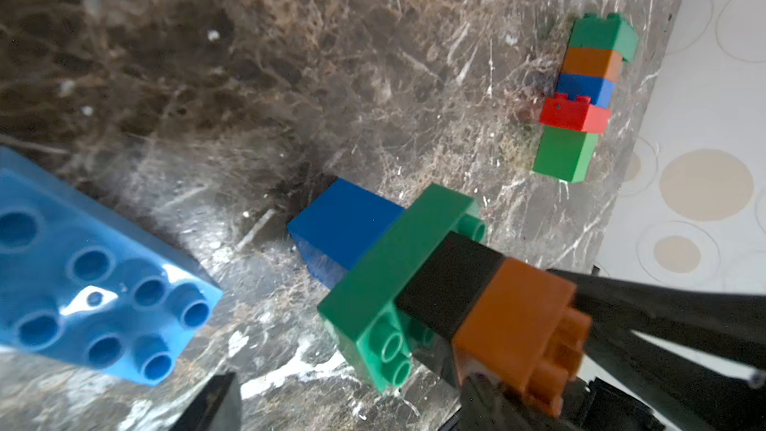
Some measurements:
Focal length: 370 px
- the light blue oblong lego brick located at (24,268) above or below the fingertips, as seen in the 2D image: above
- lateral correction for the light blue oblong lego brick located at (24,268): left
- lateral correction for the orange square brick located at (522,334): right
